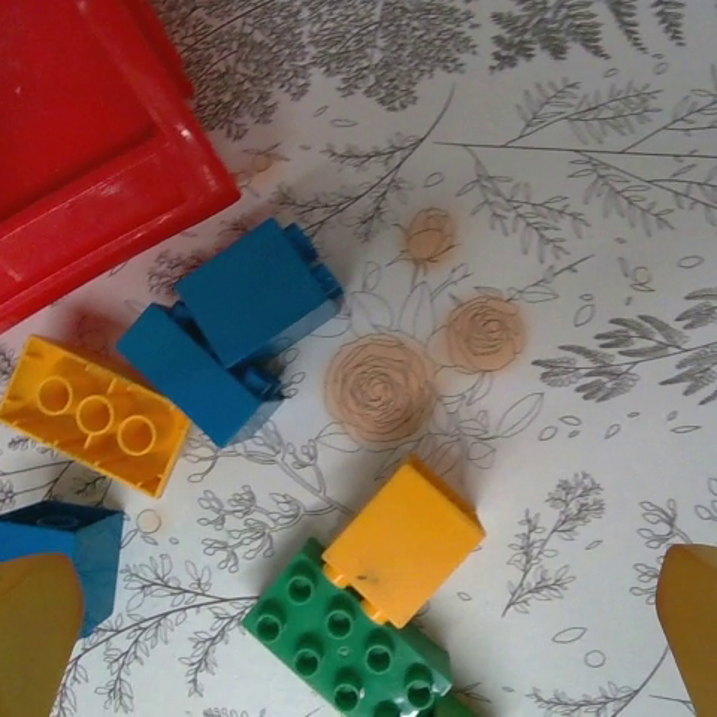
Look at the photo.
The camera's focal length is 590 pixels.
- end effector lateral offset to the blue lego at pixel x=81, y=531 (metres): left: 0.09
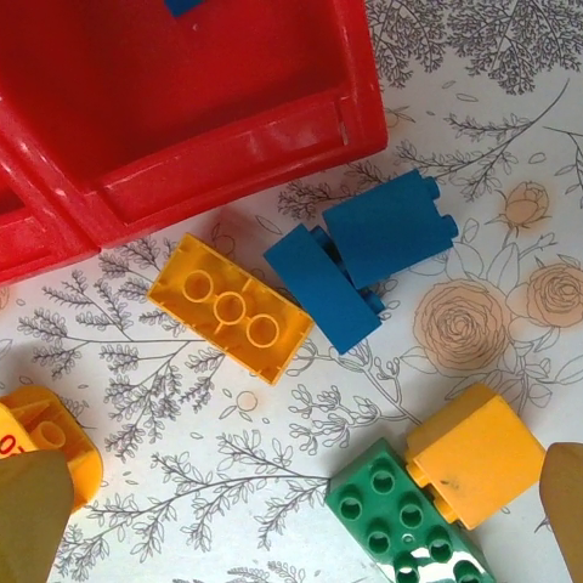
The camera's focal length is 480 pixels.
- end effector lateral offset to the yellow plastic brick at pixel x=202, y=288 (metres): left: 0.04
